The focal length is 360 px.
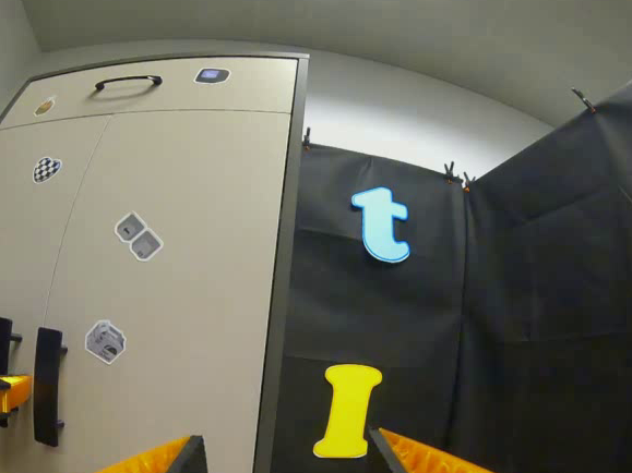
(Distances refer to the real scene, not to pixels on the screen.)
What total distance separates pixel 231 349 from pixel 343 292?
26.45 inches

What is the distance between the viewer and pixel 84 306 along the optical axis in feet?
0.983

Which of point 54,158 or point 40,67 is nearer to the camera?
point 54,158

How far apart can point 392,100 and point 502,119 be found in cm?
73.5

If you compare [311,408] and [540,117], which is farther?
[540,117]

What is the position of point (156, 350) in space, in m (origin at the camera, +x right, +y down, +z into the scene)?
(-0.154, 0.123, 0.295)

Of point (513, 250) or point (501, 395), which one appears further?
point (513, 250)

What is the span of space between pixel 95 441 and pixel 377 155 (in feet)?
4.241

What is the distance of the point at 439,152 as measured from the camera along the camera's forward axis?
140.1 centimetres

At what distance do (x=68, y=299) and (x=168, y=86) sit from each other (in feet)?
1.197

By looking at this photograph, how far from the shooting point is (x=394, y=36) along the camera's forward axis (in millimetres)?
1555

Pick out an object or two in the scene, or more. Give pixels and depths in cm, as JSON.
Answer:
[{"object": "shoe cabinet", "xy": [168, 315], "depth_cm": 31.1}]

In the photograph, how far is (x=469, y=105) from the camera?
1.678 m

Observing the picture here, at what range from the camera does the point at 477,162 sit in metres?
1.438

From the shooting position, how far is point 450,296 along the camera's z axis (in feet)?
3.364

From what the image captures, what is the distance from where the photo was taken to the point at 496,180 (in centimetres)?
109.3

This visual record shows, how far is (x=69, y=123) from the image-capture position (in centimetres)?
39.6

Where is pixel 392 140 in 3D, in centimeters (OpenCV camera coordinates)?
(31.8, -45.5, 136.8)
